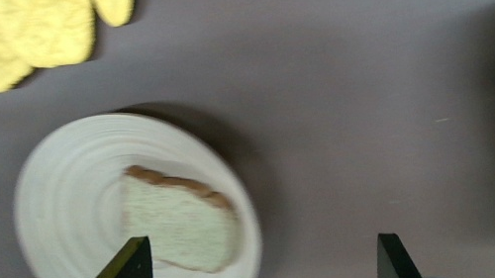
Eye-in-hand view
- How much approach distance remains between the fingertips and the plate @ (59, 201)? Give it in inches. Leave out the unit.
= 11.7
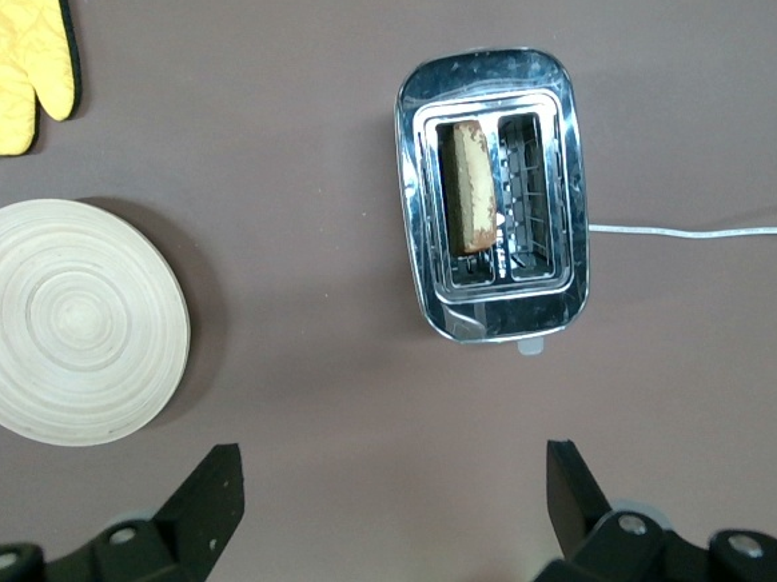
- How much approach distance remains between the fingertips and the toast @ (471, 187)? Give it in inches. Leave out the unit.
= 9.6
